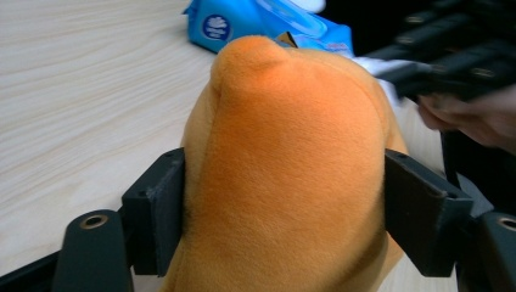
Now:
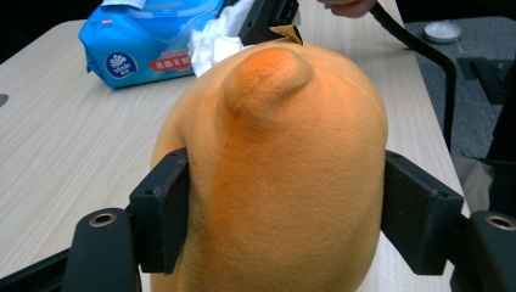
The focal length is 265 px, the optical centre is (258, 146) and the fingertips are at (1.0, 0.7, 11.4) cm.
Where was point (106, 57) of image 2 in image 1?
[210, 13]
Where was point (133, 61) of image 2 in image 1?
[229, 32]
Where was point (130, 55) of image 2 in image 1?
[232, 26]
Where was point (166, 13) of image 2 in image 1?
[281, 16]
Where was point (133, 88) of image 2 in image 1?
[209, 52]
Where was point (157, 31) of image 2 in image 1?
[268, 23]
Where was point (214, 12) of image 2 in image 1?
[319, 42]
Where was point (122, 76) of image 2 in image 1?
[209, 36]
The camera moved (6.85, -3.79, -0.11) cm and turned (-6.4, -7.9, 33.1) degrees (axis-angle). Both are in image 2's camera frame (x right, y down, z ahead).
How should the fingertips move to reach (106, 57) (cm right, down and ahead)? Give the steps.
In image 1: (210, 13)
Lens distortion: small
Without the rotation = (210, 13) rotated by (6.4, 7.9, -33.1) degrees = (169, 21)
Parallax in x = 169 - 106 = 63 px
Pixels from centre = 169 - 258 = -89 px
Depth = (focal length × move right - pixels from centre × move ahead) / parallax = (265 × 6.85 - (-89) × (-0.11)) / 63 = (1815.25 - 9.79) / 63 = 1805.46 / 63 = 28.7 cm
Right of the camera ≈ -16.6 cm
Down from the camera ≈ -9.7 cm
Offset = (right, down, depth) - fingertips = (-16.6, -9.7, 28.7) - (1.0, 0.7, 11.4) = (-17.6, -10.4, 17.3) cm
Between the fingers? no
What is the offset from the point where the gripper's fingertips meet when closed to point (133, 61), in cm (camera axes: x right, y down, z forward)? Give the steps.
In image 1: (229, 32)
Lens distortion: small
Without the rotation = (229, 32) rotated by (6.4, 7.9, -33.1) degrees = (196, 25)
Parallax in x = 196 - 133 = 63 px
Pixels from centre = 196 - 258 = -62 px
Depth = (focal length × move right - pixels from centre × move ahead) / parallax = (265 × 6.85 - (-62) × (-0.11)) / 63 = (1815.25 - 6.82) / 63 = 1808.43 / 63 = 28.7 cm
Right of the camera = (x - centre x) × depth / focal length = (133 - 258) × 28.7 / 265 = -13.5 cm
Down from the camera = (y - centre y) × depth / focal length = (61 - 146) × 28.7 / 265 = -9.2 cm
Offset = (right, down, depth) - fingertips = (-13.5, -9.2, 28.7) - (1.0, 0.7, 11.4) = (-14.5, -9.9, 17.3) cm
Between the fingers? no
